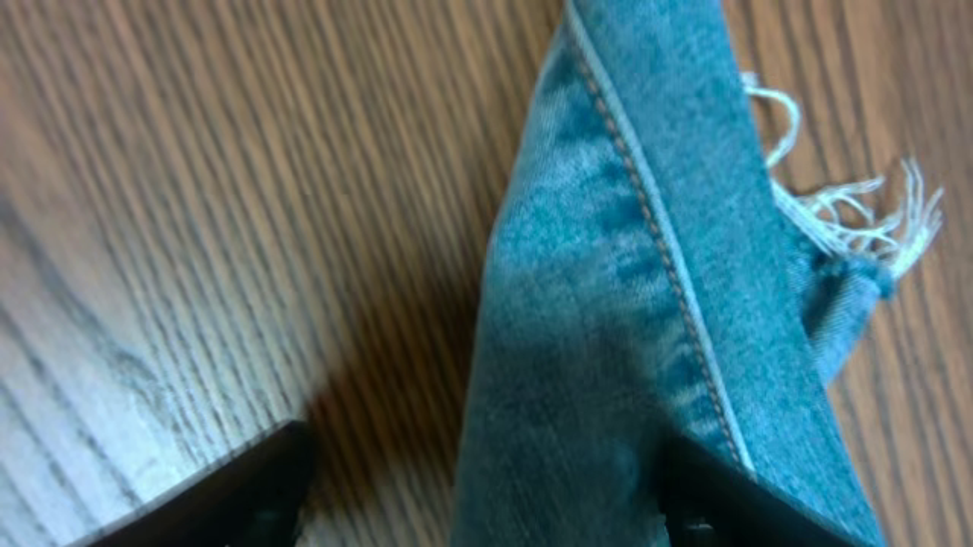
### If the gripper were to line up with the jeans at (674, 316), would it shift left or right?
right

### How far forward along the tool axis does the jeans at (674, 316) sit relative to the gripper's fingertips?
0.7 centimeters

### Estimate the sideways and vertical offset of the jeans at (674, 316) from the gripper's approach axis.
right by 3.5 centimeters / up by 2.5 centimeters

